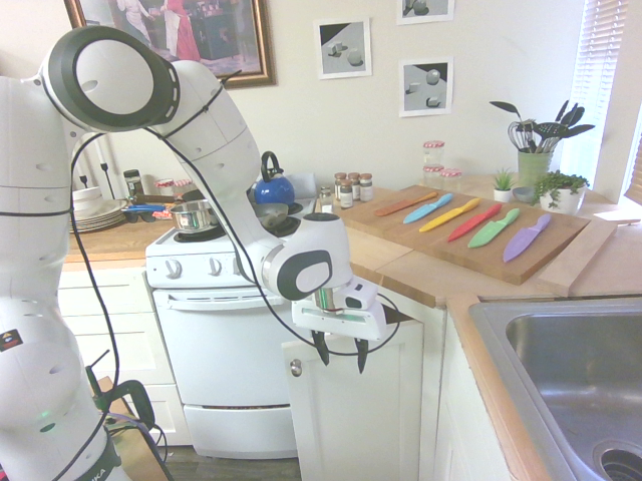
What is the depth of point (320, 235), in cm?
68.6
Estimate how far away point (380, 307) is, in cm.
75.6
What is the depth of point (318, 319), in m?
0.807
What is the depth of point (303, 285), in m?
0.657
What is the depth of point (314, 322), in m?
0.816
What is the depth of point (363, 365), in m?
0.816
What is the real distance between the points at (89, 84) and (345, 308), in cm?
53.8
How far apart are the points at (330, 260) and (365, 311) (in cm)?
12.6
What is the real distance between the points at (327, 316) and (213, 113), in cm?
45.6
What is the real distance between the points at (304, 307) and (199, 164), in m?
0.398
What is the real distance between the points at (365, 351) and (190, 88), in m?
0.583
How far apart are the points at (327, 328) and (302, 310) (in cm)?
6.4
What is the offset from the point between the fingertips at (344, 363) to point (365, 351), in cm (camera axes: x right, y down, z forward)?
4.1, -3.9, -4.5
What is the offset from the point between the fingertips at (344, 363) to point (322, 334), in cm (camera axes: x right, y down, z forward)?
-4.8, -6.5, -1.0
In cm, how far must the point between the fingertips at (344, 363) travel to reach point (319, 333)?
9.0
